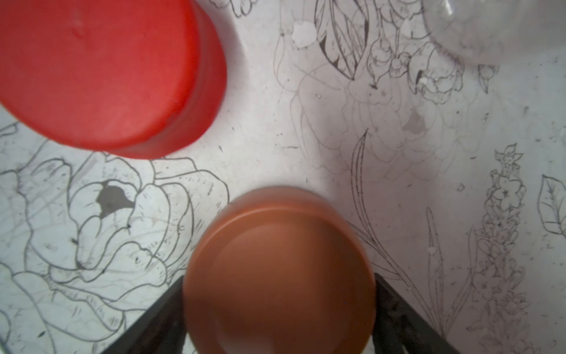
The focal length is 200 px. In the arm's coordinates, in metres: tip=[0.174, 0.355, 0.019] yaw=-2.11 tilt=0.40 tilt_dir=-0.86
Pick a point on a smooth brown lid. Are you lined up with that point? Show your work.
Smooth brown lid: pixel (280, 273)
Spot straight below the gripper: (279, 287)
Error right in the picture ≈ 0.000 m
Error up in the picture ≈ 0.013 m
Picture right, in the arm's axes = (cos(yaw), sin(yaw)) = (cos(-2.11), sin(-2.11)) = (-0.513, -0.858)
Picture up, in the arm's axes = (-sin(yaw), cos(yaw)) = (0.858, -0.513)
Move = error right × picture right + error up × picture up = 0.000 × (-0.513, -0.858) + 0.013 × (0.858, -0.513) = (0.011, -0.007) m
Goal = tip + move = (0.174, 0.355) + (0.011, -0.007) = (0.185, 0.348) m
Distance to move = √(0.011² + (-0.007)²) = 0.013 m
Lined up (within 0.02 m)? 0.013 < 0.02, so yes
